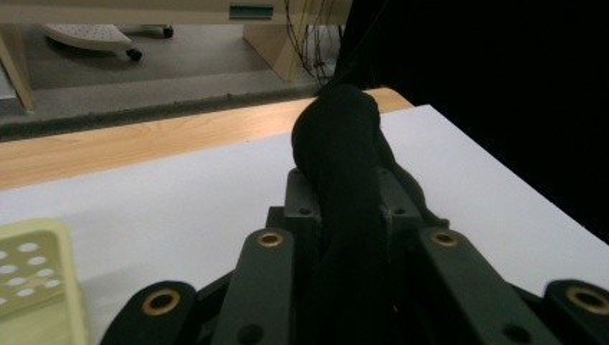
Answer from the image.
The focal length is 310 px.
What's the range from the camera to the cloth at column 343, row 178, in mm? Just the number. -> 87
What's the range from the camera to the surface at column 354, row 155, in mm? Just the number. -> 93
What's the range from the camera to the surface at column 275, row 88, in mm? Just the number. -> 1683
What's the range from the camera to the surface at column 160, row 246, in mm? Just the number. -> 290
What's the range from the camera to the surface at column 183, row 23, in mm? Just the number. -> 1267
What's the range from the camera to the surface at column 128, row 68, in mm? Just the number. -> 1498
